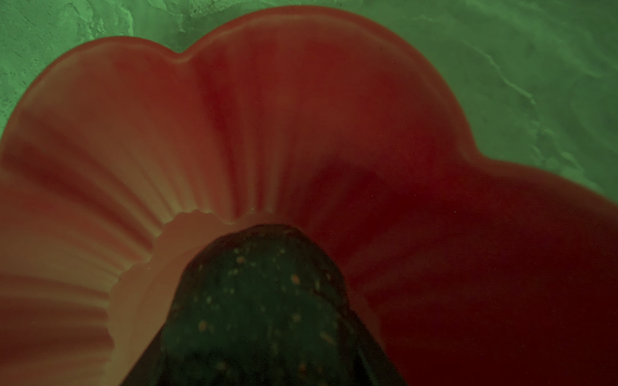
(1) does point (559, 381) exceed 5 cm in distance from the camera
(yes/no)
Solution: yes
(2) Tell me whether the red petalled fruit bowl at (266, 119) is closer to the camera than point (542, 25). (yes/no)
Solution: yes
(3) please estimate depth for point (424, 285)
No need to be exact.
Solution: 10 cm
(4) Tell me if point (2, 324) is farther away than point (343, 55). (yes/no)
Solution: yes
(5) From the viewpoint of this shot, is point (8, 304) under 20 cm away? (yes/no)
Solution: yes
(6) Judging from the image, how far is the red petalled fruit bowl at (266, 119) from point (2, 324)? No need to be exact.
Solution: 15 cm
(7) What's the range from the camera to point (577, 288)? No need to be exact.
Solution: 8 cm
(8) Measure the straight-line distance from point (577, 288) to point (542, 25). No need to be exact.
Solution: 10 cm
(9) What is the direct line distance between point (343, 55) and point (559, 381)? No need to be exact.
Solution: 10 cm
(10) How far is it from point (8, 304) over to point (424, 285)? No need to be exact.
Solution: 17 cm
